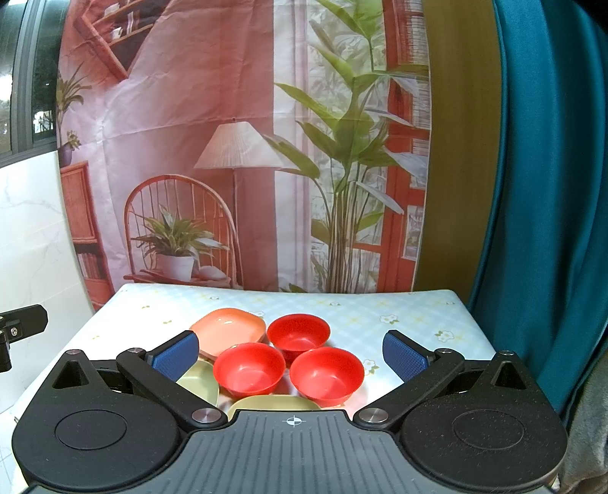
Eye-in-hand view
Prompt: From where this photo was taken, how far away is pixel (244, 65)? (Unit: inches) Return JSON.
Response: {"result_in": 23.4}

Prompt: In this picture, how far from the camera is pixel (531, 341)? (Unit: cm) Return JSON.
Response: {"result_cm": 37.5}

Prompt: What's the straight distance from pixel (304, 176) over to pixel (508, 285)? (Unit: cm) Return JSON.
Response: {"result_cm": 55.3}

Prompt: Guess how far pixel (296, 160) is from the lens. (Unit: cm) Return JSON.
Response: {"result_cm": 69.1}

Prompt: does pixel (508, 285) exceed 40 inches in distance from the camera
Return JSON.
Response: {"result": false}

